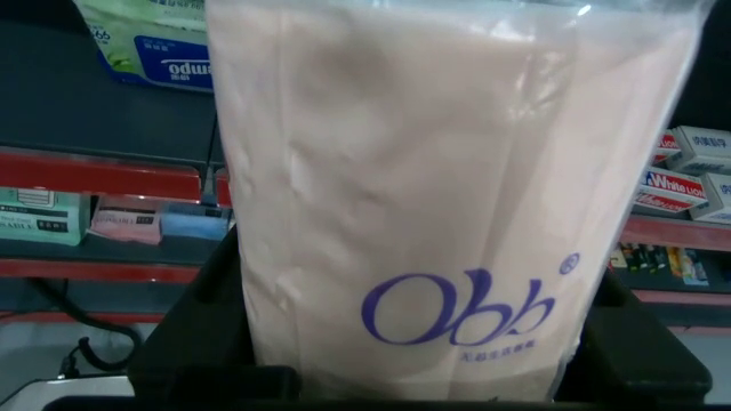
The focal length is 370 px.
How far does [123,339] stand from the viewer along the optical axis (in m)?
1.012

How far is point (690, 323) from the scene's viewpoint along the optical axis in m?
1.327

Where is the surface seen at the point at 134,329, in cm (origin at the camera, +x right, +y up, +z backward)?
(-61.6, -32.9, -102.1)

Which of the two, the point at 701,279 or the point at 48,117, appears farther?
the point at 701,279

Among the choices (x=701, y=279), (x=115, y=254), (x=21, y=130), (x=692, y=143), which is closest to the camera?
(x=21, y=130)

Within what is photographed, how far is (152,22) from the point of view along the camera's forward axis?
0.301 metres

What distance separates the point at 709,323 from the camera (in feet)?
4.453

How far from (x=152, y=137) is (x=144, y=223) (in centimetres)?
40.4

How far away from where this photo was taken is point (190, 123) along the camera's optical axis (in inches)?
14.69

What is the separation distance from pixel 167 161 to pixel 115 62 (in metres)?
0.099

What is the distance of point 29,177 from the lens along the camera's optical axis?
33.7cm

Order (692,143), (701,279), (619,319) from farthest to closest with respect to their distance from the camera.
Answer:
(701,279) → (692,143) → (619,319)

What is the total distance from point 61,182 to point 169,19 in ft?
0.596

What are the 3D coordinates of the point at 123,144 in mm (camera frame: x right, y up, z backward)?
(-221, 59, -350)

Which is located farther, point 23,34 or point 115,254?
point 115,254

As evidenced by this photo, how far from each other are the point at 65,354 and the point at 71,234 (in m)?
0.513

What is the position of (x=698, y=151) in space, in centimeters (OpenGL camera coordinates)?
(48.1, 8.2, -53.6)

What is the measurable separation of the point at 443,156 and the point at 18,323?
1310 millimetres

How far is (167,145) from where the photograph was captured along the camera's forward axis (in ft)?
1.178

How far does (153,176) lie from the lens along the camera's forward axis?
0.355m

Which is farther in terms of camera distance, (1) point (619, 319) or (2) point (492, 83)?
(1) point (619, 319)

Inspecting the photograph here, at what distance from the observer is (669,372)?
69 mm
